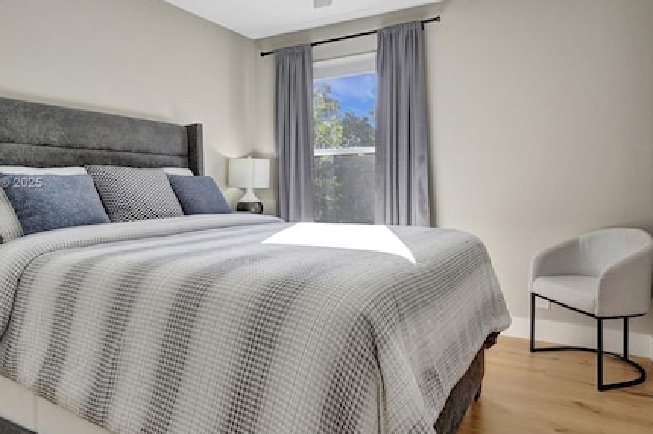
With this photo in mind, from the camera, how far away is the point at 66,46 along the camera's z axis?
2.86m

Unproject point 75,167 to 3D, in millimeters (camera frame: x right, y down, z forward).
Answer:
(-1503, -302, 2755)

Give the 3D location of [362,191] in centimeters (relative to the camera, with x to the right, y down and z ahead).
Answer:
(33, -24, 416)

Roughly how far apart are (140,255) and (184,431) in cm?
65

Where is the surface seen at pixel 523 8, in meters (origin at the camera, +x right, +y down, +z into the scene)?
(1.43, -1.52, 3.20)

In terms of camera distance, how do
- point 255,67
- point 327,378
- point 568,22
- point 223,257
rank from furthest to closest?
point 255,67
point 568,22
point 223,257
point 327,378

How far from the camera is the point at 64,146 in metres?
2.77

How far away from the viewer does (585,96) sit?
10.00 ft

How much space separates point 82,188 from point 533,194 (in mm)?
2908

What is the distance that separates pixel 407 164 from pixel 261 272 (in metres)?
2.57

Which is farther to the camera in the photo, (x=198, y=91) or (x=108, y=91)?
(x=198, y=91)

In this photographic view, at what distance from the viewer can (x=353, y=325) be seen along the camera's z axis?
1.07m

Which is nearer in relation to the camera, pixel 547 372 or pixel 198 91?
pixel 547 372

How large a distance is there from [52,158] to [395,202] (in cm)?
242

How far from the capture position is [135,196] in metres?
2.77

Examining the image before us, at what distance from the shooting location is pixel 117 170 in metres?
2.82

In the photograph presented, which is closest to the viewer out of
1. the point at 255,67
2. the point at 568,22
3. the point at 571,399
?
the point at 571,399

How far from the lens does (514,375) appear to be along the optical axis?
2.71m

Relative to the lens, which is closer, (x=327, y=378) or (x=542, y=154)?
(x=327, y=378)

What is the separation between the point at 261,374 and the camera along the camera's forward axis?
109 centimetres

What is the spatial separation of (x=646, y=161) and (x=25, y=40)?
389cm

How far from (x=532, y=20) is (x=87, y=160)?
3.19m

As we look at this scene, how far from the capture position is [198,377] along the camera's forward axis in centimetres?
117
